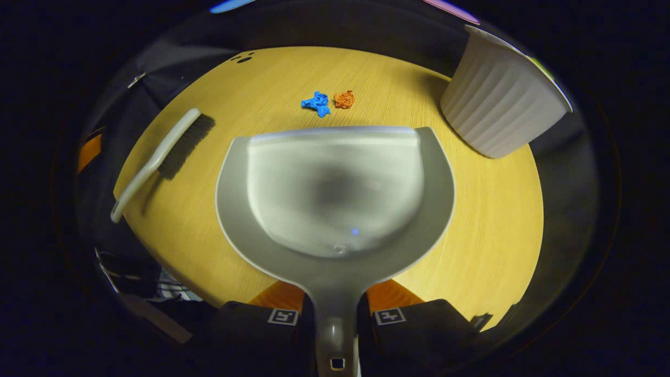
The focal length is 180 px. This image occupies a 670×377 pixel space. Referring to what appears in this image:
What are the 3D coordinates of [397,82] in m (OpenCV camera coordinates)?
(0.137, -0.266, 0.301)

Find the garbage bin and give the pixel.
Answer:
[500, 102]

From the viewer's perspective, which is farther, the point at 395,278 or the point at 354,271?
the point at 395,278

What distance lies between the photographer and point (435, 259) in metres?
0.179

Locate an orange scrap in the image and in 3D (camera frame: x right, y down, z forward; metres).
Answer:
[343,99], at (0.014, -0.161, 0.245)

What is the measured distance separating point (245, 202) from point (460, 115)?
354 mm

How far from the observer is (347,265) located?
127 mm

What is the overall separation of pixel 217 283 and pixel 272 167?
0.612 ft

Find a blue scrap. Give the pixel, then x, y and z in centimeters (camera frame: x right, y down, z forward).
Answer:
(316,103), at (-2.9, -14.8, 23.7)

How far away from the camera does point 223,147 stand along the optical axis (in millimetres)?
224

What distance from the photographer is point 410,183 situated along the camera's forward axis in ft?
0.506

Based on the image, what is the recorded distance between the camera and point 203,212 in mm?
186

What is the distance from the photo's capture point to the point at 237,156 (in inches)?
6.07

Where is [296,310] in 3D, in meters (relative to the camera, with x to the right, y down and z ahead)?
(-0.022, 0.078, 0.074)

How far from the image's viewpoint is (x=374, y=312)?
0.066 metres

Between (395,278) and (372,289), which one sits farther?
(395,278)

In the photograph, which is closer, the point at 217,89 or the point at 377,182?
the point at 377,182

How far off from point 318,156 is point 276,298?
5.58 inches

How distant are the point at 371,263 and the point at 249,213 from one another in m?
0.120

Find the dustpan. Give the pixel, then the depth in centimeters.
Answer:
[334, 192], 16.3 centimeters

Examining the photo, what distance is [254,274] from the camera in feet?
0.545
